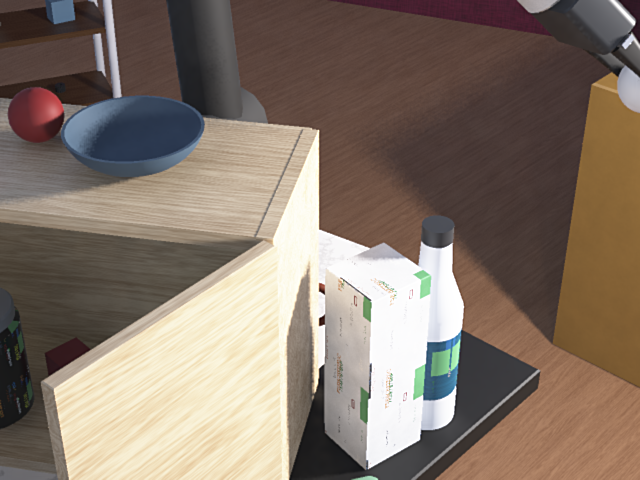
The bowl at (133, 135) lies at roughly 102.0 centimetres from the camera.
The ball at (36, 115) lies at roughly 98.7 centimetres from the camera.
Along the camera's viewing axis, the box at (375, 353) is 102.5 centimetres out.
